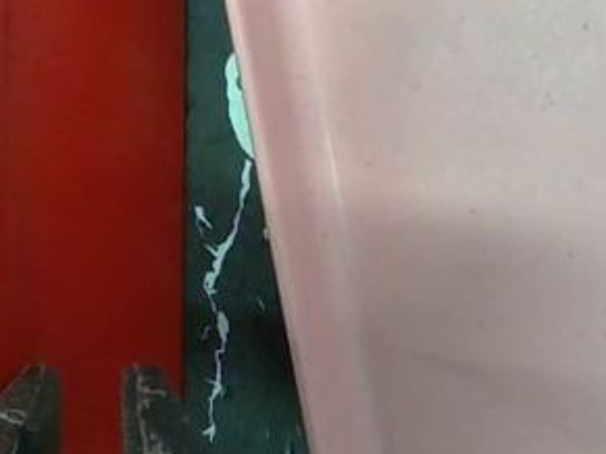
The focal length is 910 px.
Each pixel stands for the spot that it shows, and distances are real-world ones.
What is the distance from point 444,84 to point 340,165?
0.023 m

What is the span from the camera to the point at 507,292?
161 millimetres

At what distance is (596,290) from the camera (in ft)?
0.512

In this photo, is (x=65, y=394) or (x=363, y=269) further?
(x=363, y=269)

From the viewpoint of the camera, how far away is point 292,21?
0.550 ft

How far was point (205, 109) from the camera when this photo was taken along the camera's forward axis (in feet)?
0.586

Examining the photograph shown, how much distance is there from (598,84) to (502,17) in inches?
0.71

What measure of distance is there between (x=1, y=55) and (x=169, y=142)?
4.7 cm

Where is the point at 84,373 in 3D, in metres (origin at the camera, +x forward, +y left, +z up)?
(0.150, 0.037, -0.025)

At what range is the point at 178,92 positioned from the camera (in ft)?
0.560

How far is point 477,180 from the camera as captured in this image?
16.0 centimetres

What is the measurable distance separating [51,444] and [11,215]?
3.5cm

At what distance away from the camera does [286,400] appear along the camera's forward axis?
7.15 inches

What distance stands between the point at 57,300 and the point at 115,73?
40mm

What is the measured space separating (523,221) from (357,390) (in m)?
0.043

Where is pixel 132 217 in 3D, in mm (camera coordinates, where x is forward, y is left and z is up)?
(160, 31, 2)

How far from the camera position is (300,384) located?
0.550 feet

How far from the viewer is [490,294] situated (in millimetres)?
162

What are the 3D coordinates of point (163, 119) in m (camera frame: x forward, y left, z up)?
(0.167, 0.026, 0.020)
